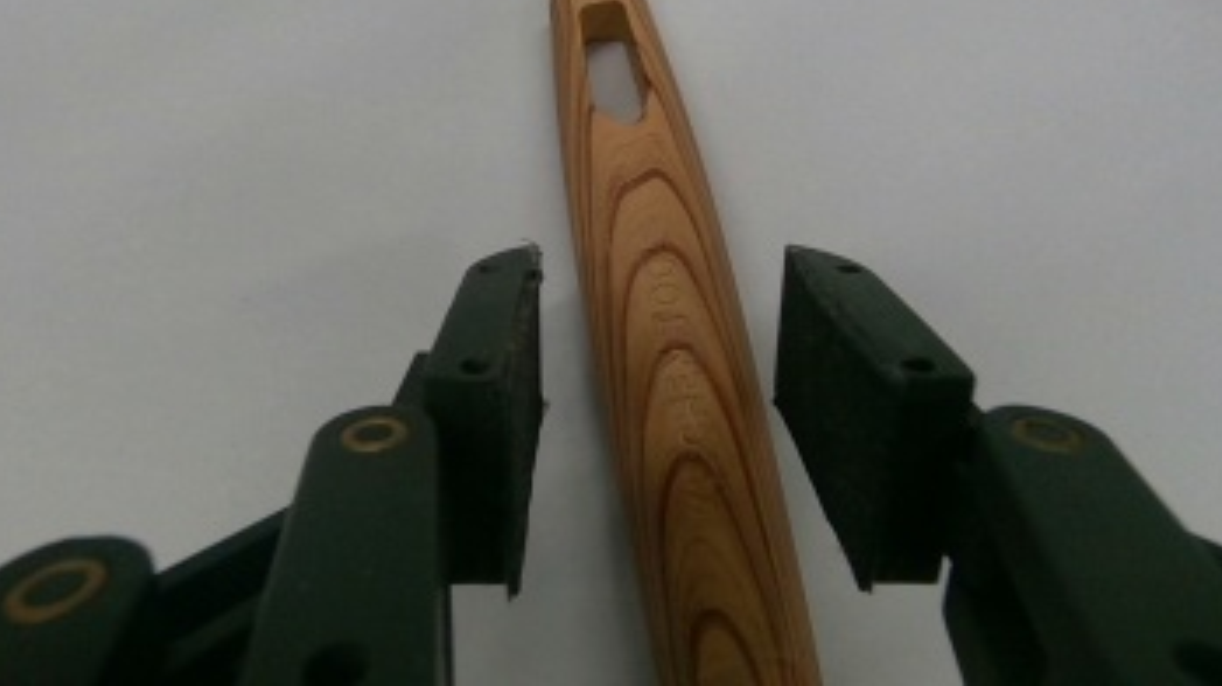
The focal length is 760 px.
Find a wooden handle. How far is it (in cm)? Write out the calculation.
Location: (691, 442)
Edges: (593, 352), (741, 323)
Size in the image = √((741 - 593)² + (352 - 323)²) = 151 px
True size ≈ 2.3 cm
Distance = focal length · true size / size in the image = 760 · 2.3 / 151 = 11.6 cm
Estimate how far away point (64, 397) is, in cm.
12.5
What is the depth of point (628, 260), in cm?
11.8
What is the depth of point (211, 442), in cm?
12.3
